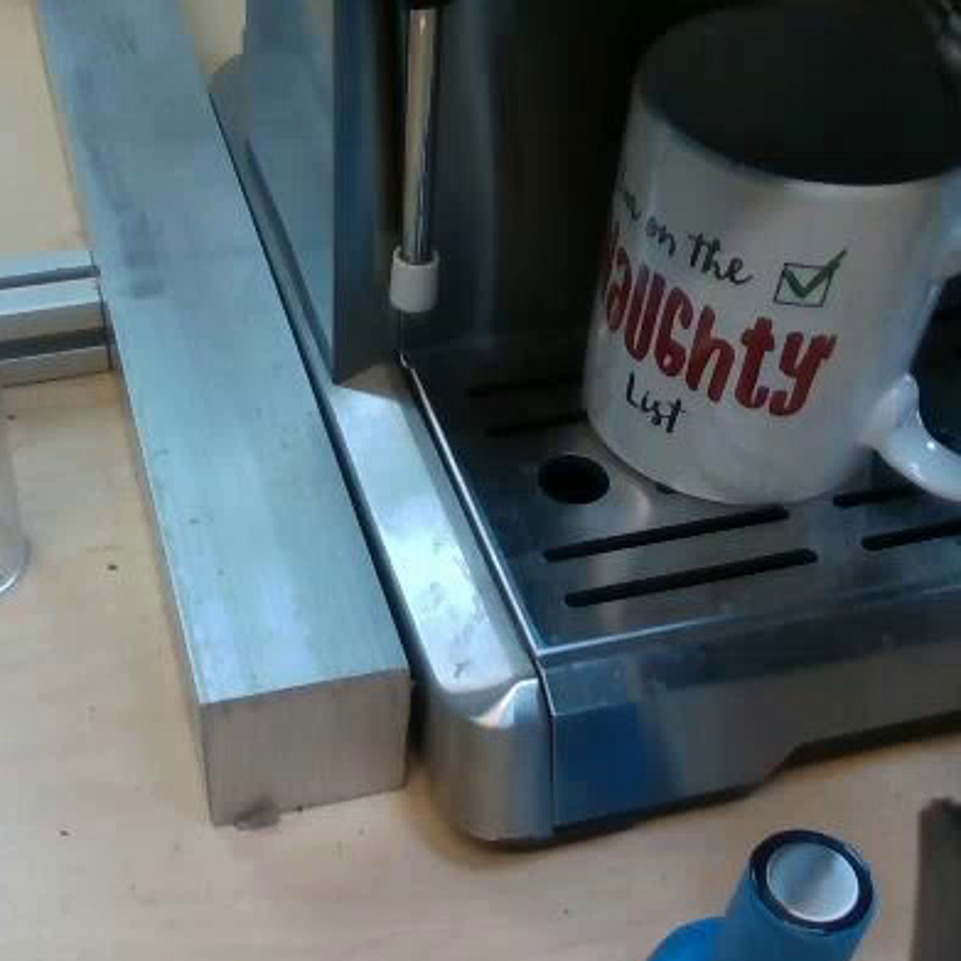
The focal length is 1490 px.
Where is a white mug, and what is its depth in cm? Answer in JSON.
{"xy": [797, 195], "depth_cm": 31.1}
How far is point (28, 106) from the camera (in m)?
0.604
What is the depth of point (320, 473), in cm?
39.4
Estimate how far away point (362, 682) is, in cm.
34.9
